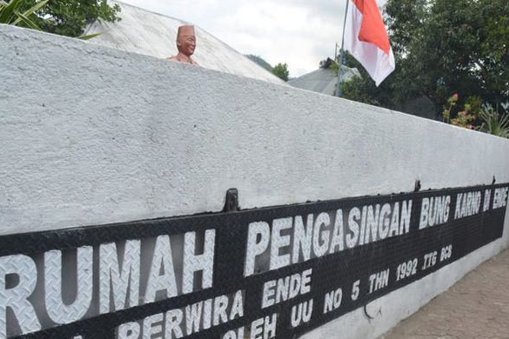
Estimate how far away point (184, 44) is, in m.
3.646
